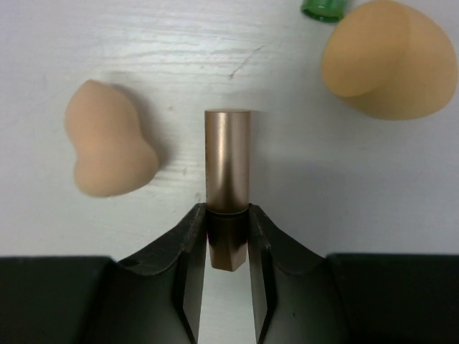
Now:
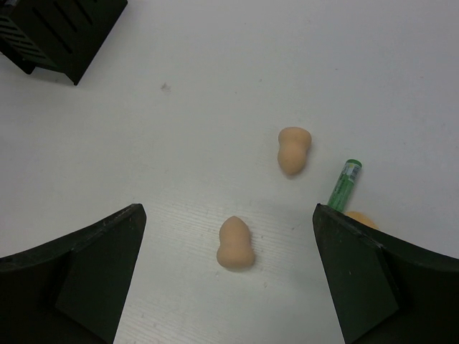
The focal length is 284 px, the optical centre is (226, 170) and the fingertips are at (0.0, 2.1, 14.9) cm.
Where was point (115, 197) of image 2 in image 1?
out of view
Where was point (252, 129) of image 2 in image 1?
out of view
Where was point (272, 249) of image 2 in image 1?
[198, 128]
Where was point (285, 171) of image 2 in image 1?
out of view
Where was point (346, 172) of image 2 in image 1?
out of view
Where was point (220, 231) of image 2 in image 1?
[67, 124]
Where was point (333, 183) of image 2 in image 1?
out of view
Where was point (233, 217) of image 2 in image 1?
[87, 85]
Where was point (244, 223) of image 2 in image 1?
[121, 89]
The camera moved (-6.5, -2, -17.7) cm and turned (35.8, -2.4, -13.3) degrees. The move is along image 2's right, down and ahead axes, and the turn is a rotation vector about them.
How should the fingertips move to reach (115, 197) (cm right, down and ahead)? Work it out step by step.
In image 1: out of view, so can't triangulate
Depth ≈ 36.3 cm
Right of the camera = (x - centre x) * depth / focal length = (115 - 226) * 36.3 / 284 = -14.2 cm
Down from the camera = (y - centre y) * depth / focal length = (197 - 170) * 36.3 / 284 = 3.5 cm
From the fingertips = (right, down, depth) - fingertips = (-14.2, 3.5, 36.3) - (0.0, 2.1, 14.9) = (-14.2, 1.4, 21.4) cm
If I closed now, would that point be between the fingertips? no
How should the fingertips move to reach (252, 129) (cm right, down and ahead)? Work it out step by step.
In image 1: out of view, so can't triangulate
Depth ≈ 37.2 cm
Right of the camera = (x - centre x) * depth / focal length = (252 - 226) * 37.2 / 284 = 3.4 cm
Down from the camera = (y - centre y) * depth / focal length = (129 - 170) * 37.2 / 284 = -5.4 cm
From the fingertips = (right, down, depth) - fingertips = (3.4, -5.4, 37.2) - (0.0, 2.1, 14.9) = (3.4, -7.5, 22.3) cm
If I closed now, would that point be between the fingertips? no
